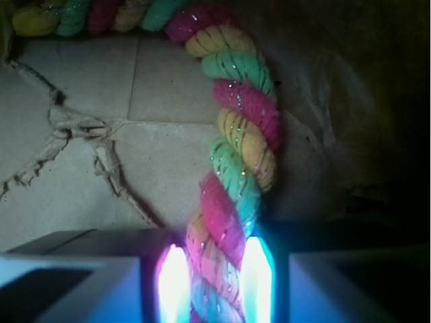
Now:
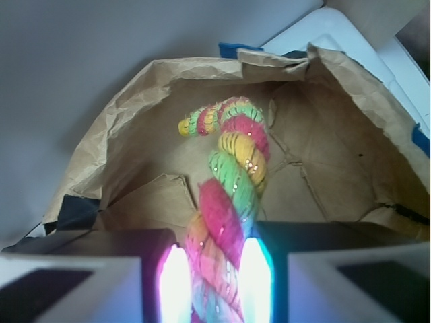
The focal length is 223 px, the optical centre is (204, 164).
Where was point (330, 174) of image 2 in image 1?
[189, 139]
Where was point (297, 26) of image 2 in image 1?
out of view
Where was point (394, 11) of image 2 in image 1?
out of view
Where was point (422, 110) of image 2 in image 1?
out of view
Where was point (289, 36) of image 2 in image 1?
out of view
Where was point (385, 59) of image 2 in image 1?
out of view
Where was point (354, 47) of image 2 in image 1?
out of view
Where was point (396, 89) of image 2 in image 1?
out of view
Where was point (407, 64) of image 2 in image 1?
out of view
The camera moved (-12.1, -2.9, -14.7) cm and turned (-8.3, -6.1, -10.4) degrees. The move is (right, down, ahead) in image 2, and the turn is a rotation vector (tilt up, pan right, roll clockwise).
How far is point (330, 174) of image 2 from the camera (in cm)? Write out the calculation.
Same point in image 1: (189, 139)
Lens distortion: small
With the camera's turn undone = (189, 139) rotated by (8.3, 6.1, 10.4) degrees = (220, 105)
Disparity in x = 220 - 330 = -110 px
Pixels from centre = 220 - 204 = 16 px
Depth = (focal length * move right - pixels from centre * move ahead) / disparity = (223 * (-12.1) - 16 * (-14.7)) / (-110) = (-2698.3 - (-235.2)) / (-110) = -2463.1 / (-110) = 22.4 cm
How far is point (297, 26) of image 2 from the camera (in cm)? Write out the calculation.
Same point in image 1: out of view, so can't triangulate
Depth ≈ 23.2 cm
